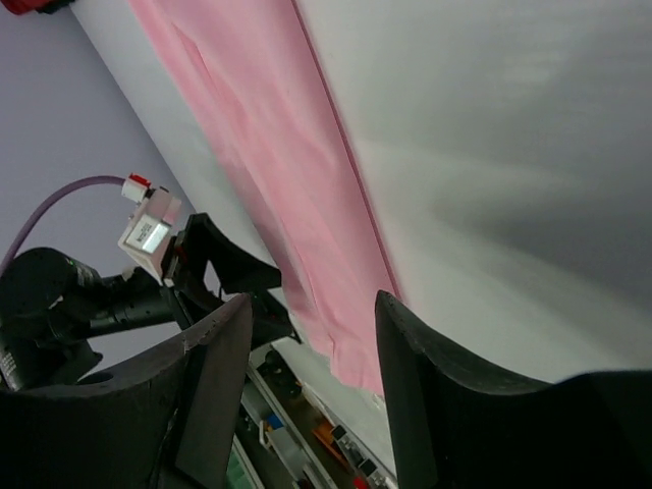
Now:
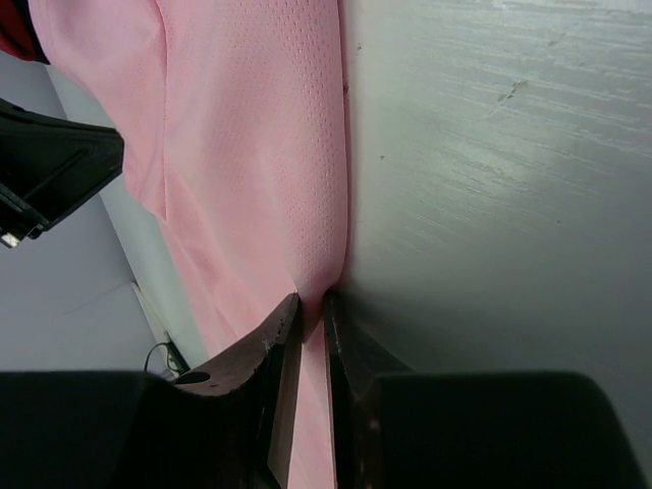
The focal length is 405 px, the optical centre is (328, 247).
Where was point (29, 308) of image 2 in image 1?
[124, 264]
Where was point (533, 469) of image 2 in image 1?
on the gripper
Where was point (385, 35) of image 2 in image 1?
out of view
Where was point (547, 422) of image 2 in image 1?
on the gripper
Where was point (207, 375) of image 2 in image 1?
on the gripper
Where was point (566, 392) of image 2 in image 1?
on the gripper
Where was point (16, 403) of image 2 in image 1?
on the gripper
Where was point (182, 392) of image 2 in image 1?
on the gripper
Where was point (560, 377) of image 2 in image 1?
on the gripper
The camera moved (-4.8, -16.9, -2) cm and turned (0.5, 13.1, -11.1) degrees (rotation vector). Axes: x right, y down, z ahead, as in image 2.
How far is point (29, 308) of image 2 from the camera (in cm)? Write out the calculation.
In image 1: (124, 264)
Lens distortion: small
Without the rotation = (124, 264) rotated by (-0.5, -13.1, 11.1) degrees = (-9, 215)
Parallax in y = 215 - 308 = -93 px
Pixels from centre = 215 - 247 = -32 px
Depth = (focal length × move down - pixels from centre × move ahead) / parallax = (405 × (-16.9) - (-32) × (-2)) / (-93) = (-6844.5 - 64) / (-93) = -6908.5 / (-93) = 74.3 cm
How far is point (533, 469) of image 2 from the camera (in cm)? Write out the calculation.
In image 1: it moves with the camera, so can't triangulate
Depth by eye ≈ 2.9 cm
